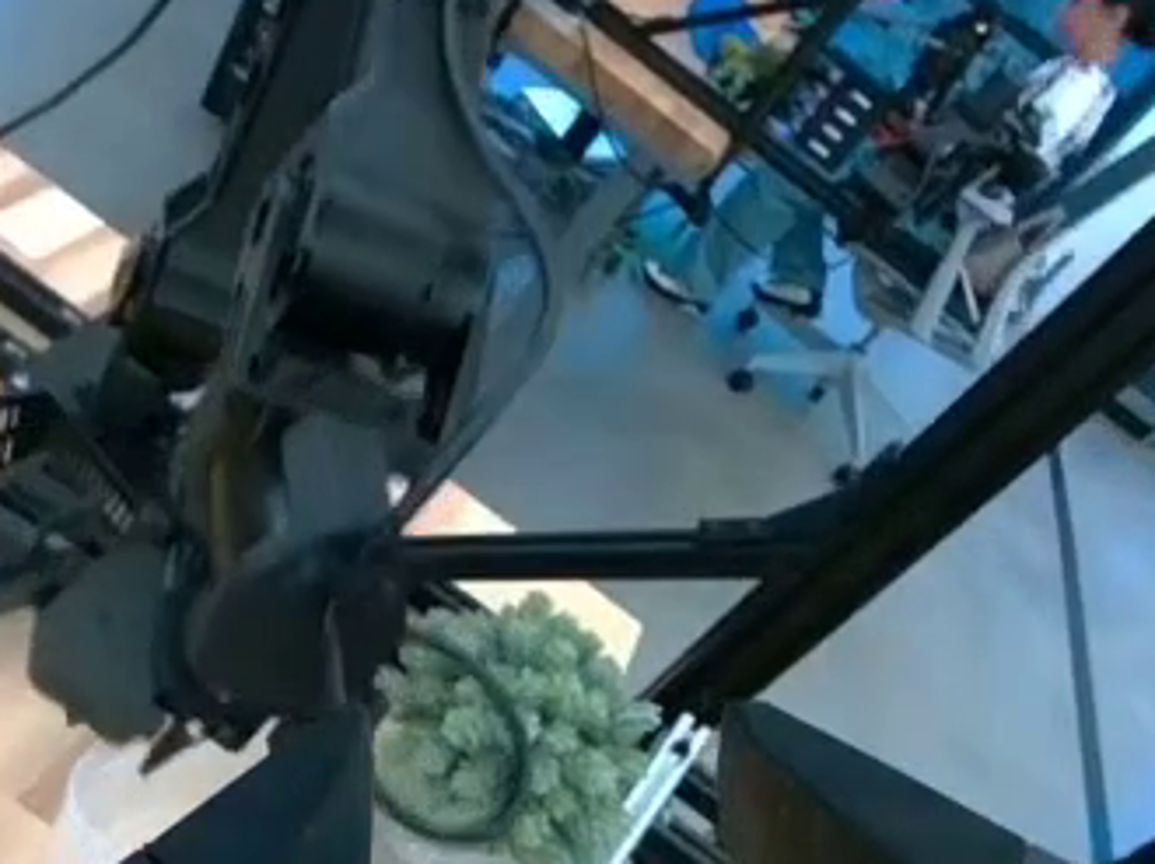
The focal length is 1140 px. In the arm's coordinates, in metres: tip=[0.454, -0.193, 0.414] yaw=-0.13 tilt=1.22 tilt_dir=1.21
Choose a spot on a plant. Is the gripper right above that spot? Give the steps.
Plant: at (512, 739)
Where the gripper would land: below the image
Gap right in the image ≈ 0.199 m
Gap up in the image ≈ 0.263 m
Image right, in the arm's axes = (cos(yaw), sin(yaw)) = (cos(-0.13), sin(-0.13)) = (0.992, -0.130)
Image up, in the arm's axes = (-sin(yaw), cos(yaw)) = (0.130, 0.992)
Move = gap right × image right + gap up × image up = 0.199 × (0.992, -0.130) + 0.263 × (0.130, 0.992) = (0.232, 0.235) m
New position = tip + move = (0.454, -0.193) + (0.232, 0.235) = (0.686, 0.042) m
Length of the move = √(0.232² + 0.235²) = 0.330 m
Lined up (within 0.02 m)? 0.330 ≥ 0.02, so no
